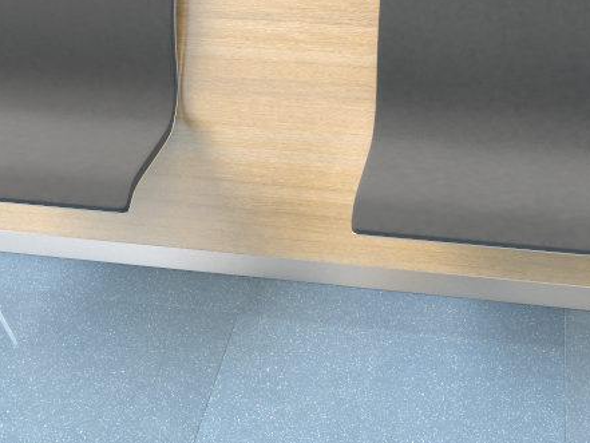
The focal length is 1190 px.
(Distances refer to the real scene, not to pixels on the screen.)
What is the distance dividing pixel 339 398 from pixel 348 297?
0.33 metres

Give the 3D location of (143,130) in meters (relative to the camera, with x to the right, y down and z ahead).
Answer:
(-0.35, -0.21, 2.73)

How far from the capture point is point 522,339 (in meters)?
2.69

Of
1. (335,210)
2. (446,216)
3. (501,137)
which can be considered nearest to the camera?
(446,216)

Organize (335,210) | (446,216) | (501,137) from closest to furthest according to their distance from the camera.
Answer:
(446,216), (501,137), (335,210)

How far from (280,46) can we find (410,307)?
68 centimetres

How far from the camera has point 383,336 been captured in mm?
2710

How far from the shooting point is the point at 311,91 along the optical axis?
2.75 meters

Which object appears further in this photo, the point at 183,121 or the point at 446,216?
the point at 183,121

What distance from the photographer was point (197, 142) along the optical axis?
283 cm

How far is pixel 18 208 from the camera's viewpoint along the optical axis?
2.96m

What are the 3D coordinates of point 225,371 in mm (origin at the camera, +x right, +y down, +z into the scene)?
(-154, 329, 2627)

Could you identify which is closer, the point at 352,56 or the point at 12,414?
the point at 12,414

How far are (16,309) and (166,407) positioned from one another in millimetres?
509

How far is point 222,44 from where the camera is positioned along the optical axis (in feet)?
9.05

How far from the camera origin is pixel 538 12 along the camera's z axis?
254 cm

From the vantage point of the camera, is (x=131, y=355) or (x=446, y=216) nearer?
(x=446, y=216)

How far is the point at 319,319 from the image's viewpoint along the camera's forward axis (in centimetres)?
276

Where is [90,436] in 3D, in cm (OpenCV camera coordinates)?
(-43, 45, 247)

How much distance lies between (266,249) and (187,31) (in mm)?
557

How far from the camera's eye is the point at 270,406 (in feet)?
8.33

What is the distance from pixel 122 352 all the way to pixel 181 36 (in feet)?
2.45

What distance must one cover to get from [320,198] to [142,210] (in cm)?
44
